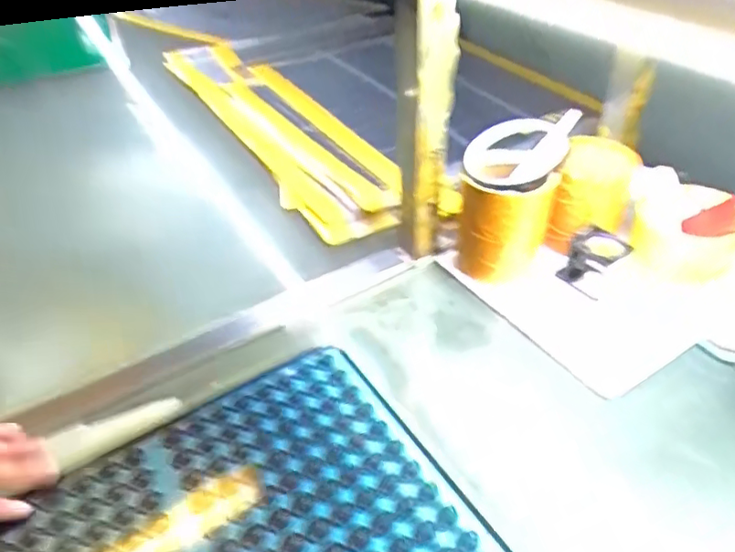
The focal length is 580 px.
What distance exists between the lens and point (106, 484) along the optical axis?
1.349 feet

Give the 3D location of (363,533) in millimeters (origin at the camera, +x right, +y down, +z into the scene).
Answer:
(-3, 166, 371)

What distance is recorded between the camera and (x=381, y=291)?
0.561 meters

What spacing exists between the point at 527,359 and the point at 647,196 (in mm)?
201

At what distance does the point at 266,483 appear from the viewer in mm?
401

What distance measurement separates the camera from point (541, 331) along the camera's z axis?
0.564 metres

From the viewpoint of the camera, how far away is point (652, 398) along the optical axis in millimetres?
447

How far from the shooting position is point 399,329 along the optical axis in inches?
20.51

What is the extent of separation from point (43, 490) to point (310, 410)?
0.194 meters

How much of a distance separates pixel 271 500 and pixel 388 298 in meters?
0.226

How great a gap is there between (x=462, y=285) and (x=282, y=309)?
172mm

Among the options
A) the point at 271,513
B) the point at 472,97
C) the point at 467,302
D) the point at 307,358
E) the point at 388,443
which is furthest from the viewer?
the point at 472,97

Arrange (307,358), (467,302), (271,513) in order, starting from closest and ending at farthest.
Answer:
(271,513) < (307,358) < (467,302)

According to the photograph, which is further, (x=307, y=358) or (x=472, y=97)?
(x=472, y=97)

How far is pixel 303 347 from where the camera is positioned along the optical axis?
1.664ft

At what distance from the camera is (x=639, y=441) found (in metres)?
0.429

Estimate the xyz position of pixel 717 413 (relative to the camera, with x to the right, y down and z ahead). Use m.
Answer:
(0.261, 0.103, 0.431)

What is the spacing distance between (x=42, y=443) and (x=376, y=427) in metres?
0.247

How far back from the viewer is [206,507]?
0.390 meters

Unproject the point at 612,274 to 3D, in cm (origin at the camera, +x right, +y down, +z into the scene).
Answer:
(23.2, -0.1, 54.6)

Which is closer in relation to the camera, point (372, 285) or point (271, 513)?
point (271, 513)

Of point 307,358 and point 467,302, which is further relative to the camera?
point 467,302

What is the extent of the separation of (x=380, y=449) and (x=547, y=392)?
0.490 feet
